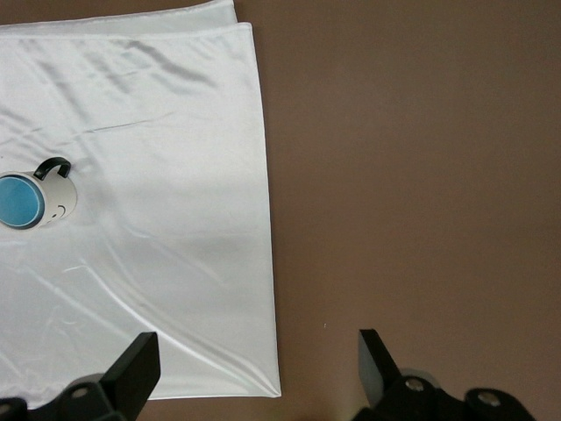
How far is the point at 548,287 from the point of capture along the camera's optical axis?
614mm

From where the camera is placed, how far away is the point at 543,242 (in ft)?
1.96

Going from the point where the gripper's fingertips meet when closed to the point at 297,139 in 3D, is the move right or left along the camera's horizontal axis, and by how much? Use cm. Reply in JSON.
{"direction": "right", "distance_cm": 3.6}

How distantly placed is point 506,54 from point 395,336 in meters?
0.52

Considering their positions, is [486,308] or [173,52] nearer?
[173,52]

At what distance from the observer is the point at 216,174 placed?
0.58 metres

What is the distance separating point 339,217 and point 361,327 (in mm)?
219

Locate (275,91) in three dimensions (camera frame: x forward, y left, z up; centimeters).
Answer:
(55.7, 1.1, 19.8)

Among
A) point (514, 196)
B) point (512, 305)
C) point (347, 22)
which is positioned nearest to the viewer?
point (347, 22)

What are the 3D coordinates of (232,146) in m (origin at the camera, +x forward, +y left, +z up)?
(0.575, 0.084, 0.110)

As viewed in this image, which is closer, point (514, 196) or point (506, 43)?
point (506, 43)

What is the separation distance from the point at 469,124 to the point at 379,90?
16.2 centimetres

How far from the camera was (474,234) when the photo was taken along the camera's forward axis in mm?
598

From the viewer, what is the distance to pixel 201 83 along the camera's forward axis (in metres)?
0.56

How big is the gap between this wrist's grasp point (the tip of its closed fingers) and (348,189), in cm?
45.2

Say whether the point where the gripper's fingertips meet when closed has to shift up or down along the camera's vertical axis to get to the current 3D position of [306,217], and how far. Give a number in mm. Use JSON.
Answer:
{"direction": "up", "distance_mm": 51}

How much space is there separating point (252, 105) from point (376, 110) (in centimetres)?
20.4

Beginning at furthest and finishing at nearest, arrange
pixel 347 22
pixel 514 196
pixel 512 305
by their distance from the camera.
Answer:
1. pixel 512 305
2. pixel 514 196
3. pixel 347 22

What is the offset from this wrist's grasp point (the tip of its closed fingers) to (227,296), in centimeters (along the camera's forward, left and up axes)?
(46.6, 9.1, -9.8)

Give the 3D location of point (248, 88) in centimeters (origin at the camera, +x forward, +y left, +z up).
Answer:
(55.4, 5.6, 20.3)

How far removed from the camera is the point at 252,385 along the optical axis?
667 mm

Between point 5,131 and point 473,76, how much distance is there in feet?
2.59

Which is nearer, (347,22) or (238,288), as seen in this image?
(347,22)

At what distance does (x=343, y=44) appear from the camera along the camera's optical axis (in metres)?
0.54

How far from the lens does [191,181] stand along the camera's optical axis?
1.931ft

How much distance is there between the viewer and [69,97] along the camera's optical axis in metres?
0.56

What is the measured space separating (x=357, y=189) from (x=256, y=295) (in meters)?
0.26
